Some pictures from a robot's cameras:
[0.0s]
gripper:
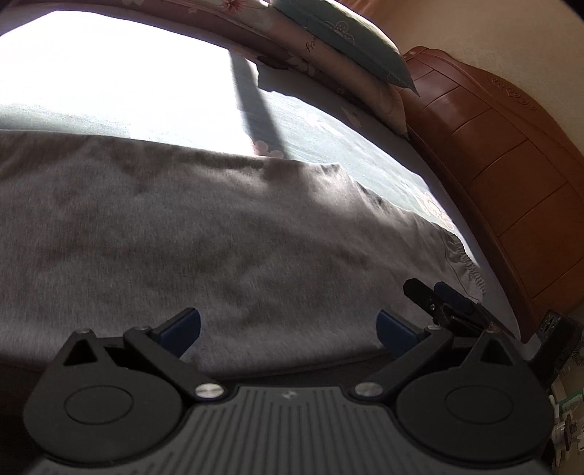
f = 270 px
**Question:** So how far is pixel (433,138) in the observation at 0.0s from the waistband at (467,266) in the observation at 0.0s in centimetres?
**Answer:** 88.7

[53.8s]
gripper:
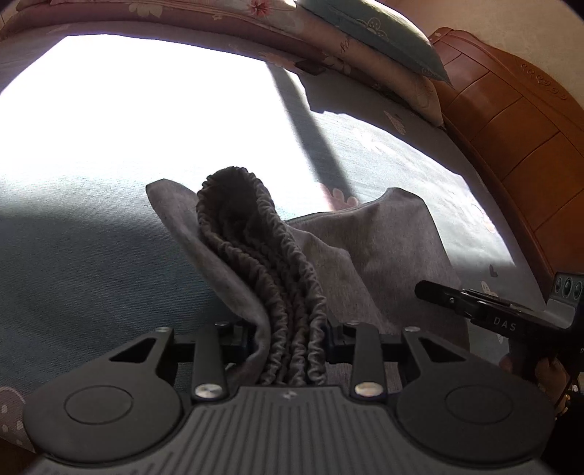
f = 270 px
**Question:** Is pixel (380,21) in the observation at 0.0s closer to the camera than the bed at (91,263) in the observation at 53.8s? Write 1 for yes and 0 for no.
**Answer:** 0

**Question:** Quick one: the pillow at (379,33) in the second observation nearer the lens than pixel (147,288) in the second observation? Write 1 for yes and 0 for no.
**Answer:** 0

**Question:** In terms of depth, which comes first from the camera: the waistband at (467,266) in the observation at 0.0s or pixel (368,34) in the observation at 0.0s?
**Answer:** waistband at (467,266) in the observation at 0.0s

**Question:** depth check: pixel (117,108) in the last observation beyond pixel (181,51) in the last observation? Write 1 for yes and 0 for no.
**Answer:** 0

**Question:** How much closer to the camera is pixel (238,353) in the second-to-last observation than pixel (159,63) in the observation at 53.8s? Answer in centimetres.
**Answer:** 24.3

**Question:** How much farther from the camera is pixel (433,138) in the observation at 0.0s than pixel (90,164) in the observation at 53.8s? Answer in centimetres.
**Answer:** 83.2

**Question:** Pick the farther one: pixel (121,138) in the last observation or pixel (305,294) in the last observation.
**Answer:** pixel (121,138) in the last observation

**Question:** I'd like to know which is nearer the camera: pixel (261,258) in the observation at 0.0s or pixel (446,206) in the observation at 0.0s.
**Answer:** pixel (261,258) in the observation at 0.0s

